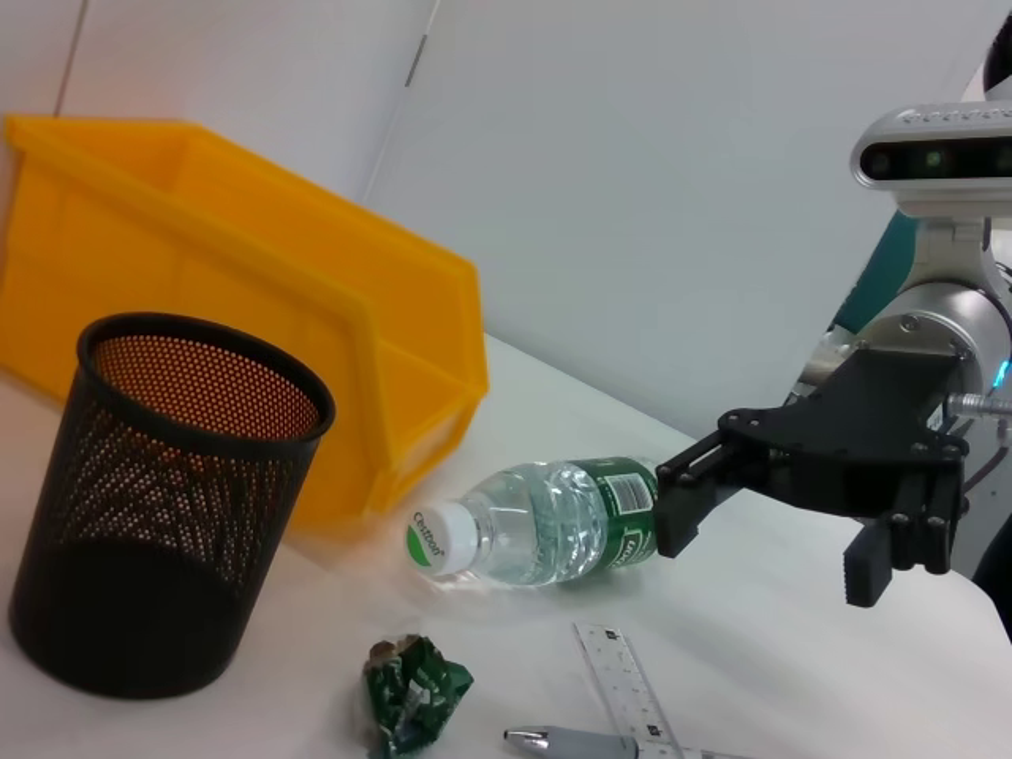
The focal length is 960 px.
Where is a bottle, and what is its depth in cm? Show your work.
Position in the image: (547, 522)
Edges: (527, 464), (535, 587)
Size in the image = √((535 − 527)² + (587 − 464)²) = 123 px
True size ≈ 6.0 cm
Distance from the camera = focal length × true size / size in the image = 960 × 6.0 / 123 = 46.8 cm
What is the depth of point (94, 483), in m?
0.292
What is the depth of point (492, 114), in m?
0.801
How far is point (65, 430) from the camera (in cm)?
30.0
